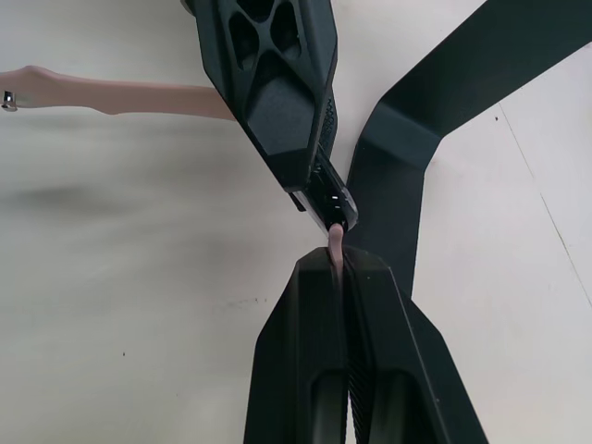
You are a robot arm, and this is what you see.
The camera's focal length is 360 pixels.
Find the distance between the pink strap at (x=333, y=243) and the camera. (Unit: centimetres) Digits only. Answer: 8.6
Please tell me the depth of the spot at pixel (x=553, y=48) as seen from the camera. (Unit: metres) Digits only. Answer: 0.165
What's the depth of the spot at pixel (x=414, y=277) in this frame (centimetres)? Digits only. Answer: 21.4
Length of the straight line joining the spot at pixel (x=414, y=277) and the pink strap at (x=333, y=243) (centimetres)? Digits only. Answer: 14.4
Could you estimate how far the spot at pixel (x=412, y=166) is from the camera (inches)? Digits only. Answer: 9.5
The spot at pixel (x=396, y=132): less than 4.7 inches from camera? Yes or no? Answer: no
